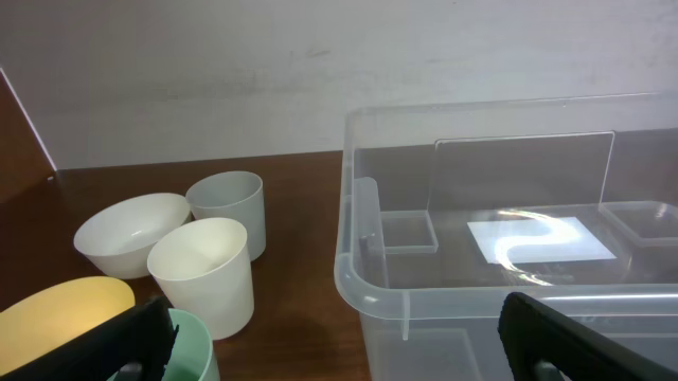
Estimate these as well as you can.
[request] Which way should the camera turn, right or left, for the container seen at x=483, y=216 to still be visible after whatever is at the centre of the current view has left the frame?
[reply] right
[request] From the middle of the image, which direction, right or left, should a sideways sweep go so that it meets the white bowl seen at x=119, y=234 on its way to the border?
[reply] left
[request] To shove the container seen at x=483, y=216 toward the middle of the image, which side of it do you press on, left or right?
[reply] right
